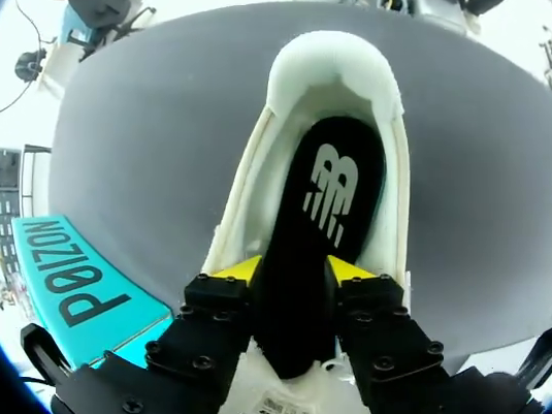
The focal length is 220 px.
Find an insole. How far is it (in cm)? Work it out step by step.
Location: (334, 180)
Edges: (272, 235), (356, 259)
Apparent span = √((356 − 272)² + (259 − 235)²) = 87 px
Real span ≈ 5.4 cm
Depth = focal length × real span / apparent span = 220 × 5.4 / 87 = 13.7 cm
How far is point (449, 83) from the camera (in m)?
0.15
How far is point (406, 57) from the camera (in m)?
0.16
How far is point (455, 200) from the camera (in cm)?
15.1
